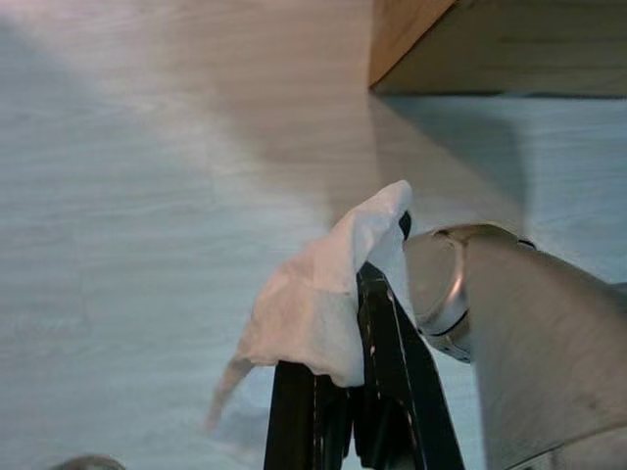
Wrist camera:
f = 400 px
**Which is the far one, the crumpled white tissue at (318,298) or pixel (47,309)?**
pixel (47,309)

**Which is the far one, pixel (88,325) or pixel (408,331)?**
pixel (88,325)

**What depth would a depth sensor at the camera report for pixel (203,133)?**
22.1 in

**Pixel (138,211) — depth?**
22.1 in

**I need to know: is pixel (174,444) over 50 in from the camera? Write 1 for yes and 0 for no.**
0

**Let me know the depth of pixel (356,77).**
22.2 in

